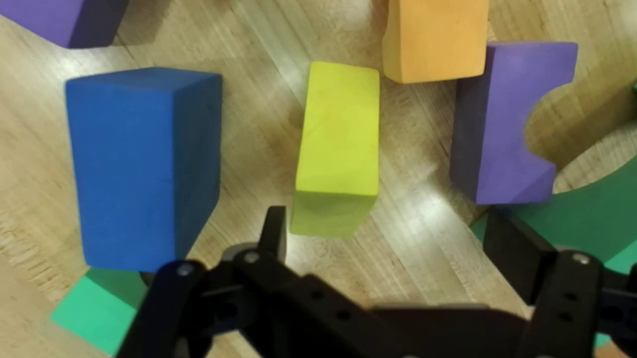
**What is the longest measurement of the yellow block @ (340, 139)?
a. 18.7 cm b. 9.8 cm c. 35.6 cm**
b

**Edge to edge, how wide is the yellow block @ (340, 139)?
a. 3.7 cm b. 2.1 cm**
a

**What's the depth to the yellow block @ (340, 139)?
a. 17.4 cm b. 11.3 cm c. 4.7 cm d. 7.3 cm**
a

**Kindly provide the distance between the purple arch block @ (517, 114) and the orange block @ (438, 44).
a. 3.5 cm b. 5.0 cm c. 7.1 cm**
b

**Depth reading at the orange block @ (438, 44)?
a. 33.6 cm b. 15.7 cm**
b

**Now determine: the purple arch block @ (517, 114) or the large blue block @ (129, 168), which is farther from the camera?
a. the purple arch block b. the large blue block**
a

